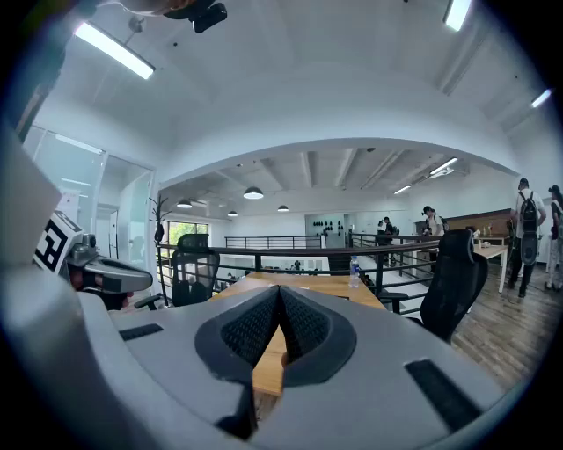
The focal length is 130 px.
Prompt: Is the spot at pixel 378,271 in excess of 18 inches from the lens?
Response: Yes.

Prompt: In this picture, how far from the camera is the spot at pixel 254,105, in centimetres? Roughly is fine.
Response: The camera is 154 centimetres from the spot at pixel 254,105.

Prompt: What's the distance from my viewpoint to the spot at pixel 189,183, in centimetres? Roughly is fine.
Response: Roughly 487 centimetres from the viewpoint.

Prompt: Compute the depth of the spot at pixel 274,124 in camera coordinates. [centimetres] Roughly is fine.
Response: About 145 centimetres.

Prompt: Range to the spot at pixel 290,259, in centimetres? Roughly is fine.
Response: That's 590 centimetres.

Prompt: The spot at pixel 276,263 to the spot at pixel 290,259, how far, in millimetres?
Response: Roughly 707 millimetres in a straight line.

